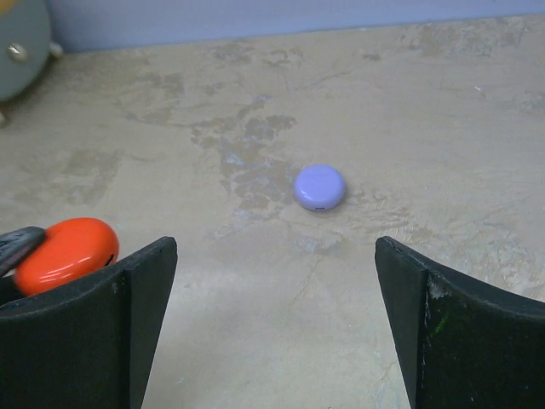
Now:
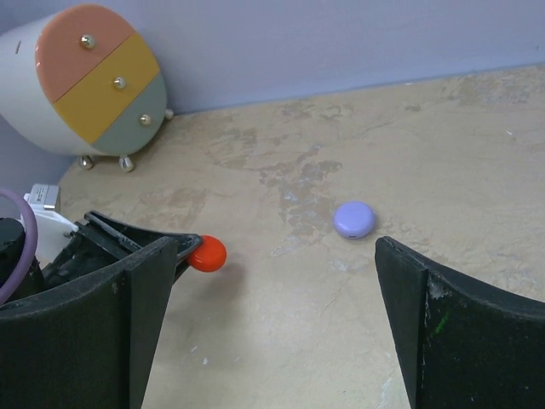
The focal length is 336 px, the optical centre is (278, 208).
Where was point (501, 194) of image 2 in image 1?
[478, 156]
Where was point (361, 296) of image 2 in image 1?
[336, 282]
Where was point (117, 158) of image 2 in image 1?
out of view
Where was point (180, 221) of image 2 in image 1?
[84, 194]
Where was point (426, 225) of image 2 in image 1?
[402, 192]
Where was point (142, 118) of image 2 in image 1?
[13, 49]
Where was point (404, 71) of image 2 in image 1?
[357, 13]
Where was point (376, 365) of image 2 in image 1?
[365, 368]
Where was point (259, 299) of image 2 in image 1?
[204, 295]
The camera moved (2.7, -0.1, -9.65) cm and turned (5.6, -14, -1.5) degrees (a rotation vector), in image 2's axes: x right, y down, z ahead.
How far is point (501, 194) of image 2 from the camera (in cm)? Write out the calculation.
Match in image 1: (478, 156)
Lens distortion: small
Corrected for the turn = (478, 156) rotated by (-5.6, 14, 1.5) degrees = (609, 190)
Shift in x = 609 - 501 = 108 px
Pixels from centre = 609 - 278 = 331 px
Depth = (focal length × move right - pixels from centre × move ahead) / shift = (336 × 2.7 - 331 × (-9.65)) / 108 = (907.2 - (-3194.15)) / 108 = 4101.35 / 108 = 38.0 cm
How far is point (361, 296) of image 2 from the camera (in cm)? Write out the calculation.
Match in image 1: (336, 282)
Lens distortion: small
Corrected for the turn = (336, 282) rotated by (-5.6, 14, 1.5) degrees = (427, 328)
Shift in x = 427 - 361 = 66 px
Pixels from centre = 427 - 278 = 149 px
Depth = (focal length × move right - pixels from centre × move ahead) / shift = (336 × 2.7 - 149 × (-9.65)) / 66 = (907.2 - (-1437.85)) / 66 = 2345.05 / 66 = 35.5 cm
